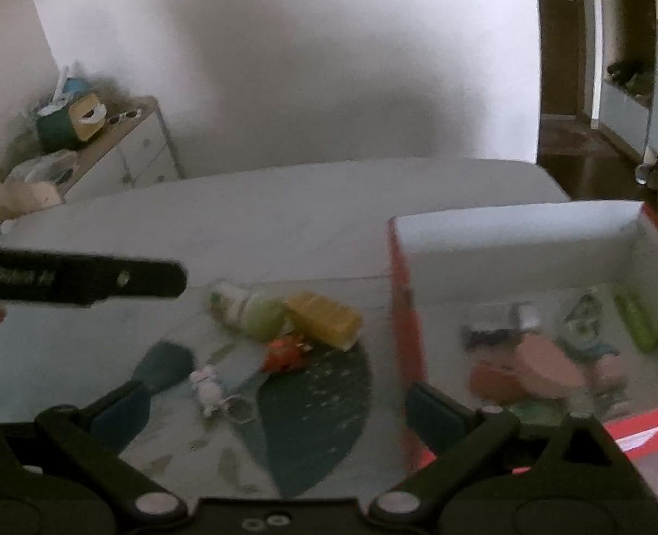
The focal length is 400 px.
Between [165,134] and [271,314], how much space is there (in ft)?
3.425

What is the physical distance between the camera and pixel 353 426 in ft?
0.980

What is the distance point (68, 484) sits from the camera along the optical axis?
0.050 m

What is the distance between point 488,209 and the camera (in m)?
0.313

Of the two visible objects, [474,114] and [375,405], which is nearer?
[375,405]

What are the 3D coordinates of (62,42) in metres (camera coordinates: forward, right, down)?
(0.954, -0.808, -0.739)

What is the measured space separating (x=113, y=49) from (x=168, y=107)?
266 mm

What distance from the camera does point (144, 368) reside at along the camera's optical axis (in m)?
0.358

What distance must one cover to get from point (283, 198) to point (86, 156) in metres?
0.629

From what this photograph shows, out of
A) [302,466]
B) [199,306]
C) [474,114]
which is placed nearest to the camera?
[302,466]

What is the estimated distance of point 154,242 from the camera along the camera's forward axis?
52.2 centimetres

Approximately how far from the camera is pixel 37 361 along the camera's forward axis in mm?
370

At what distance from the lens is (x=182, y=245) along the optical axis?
508mm

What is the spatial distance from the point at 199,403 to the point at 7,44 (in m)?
1.169

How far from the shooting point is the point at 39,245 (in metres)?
0.581

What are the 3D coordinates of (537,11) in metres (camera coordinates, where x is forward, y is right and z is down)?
(0.907, 0.625, -0.743)

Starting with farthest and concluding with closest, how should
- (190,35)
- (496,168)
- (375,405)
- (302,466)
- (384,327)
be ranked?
(190,35) > (496,168) > (384,327) > (375,405) > (302,466)

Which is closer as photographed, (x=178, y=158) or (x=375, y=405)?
(x=375, y=405)

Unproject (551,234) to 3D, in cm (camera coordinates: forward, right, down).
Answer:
(32.7, 19.9, -3.2)

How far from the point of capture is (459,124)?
1160 millimetres

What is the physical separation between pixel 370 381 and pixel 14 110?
110.0 cm

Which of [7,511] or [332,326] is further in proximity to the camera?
[332,326]

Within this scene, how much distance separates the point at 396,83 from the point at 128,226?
2.825ft
